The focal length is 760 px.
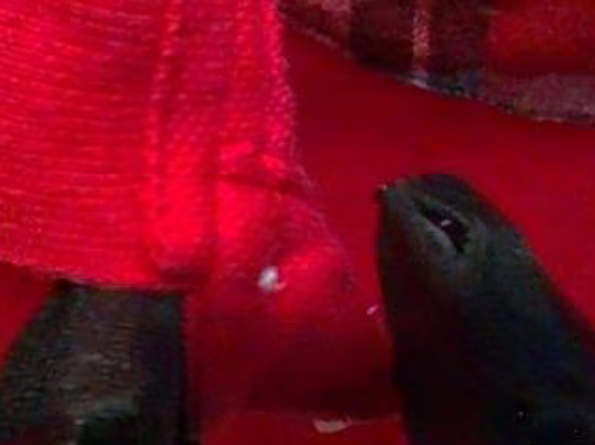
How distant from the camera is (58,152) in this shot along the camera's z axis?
0.206 feet

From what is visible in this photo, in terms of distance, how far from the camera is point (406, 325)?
3.19 inches

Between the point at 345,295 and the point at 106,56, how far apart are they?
0.035 m

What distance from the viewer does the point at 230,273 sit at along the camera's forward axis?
0.072m

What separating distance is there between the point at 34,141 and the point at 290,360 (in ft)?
0.116

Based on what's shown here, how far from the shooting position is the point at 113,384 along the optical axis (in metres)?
0.063

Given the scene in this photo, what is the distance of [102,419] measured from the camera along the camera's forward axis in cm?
6.1

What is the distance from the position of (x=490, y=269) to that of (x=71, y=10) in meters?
0.046

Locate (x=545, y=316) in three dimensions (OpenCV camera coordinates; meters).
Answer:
(0.022, 0.008, 0.071)

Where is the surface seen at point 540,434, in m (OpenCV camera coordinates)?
(0.019, 0.017, 0.064)

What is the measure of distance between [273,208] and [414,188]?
1.8 cm

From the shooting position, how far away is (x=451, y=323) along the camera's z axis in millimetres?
74

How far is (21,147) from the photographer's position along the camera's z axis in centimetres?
6.3

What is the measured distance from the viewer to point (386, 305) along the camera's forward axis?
8.6 centimetres

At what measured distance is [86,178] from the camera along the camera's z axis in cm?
6.4

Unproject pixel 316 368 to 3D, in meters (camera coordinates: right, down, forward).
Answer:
(0.002, 0.016, 0.085)
